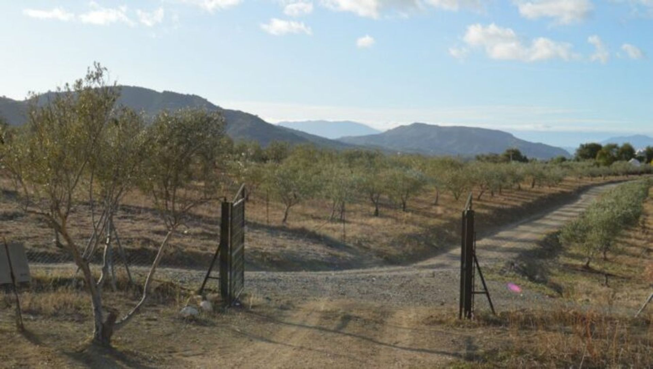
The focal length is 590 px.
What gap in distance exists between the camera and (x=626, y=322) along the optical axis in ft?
39.0

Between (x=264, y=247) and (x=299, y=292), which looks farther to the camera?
(x=264, y=247)

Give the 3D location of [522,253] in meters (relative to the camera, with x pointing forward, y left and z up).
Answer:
(31.88, -10.50, -3.71)

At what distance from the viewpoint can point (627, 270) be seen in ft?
98.3

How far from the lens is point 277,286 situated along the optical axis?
16.0m

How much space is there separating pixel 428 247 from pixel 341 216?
7696mm

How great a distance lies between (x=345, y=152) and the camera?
240ft

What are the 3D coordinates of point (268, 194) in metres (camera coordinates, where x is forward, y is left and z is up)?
(35.06, 3.40, -0.59)

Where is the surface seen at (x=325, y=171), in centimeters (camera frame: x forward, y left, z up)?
(4353, 6, 96)

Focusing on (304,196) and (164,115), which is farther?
(304,196)

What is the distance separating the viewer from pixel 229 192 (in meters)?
21.2

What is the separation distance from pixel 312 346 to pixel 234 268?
3.14m

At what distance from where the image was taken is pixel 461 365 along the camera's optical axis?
30.6ft

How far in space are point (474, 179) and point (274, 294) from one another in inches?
1681

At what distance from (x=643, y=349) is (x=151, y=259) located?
1443 cm

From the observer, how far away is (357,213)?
42.5 m

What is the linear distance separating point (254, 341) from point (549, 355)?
4.94 m

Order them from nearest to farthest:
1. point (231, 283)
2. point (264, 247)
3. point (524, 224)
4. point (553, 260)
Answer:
point (231, 283) → point (264, 247) → point (553, 260) → point (524, 224)

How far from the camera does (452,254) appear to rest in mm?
30766

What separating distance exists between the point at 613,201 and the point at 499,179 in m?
15.8

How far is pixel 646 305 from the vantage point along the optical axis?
1374 cm

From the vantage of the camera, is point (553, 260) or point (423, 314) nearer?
point (423, 314)

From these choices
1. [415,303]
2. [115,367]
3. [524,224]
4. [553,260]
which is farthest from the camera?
[524,224]
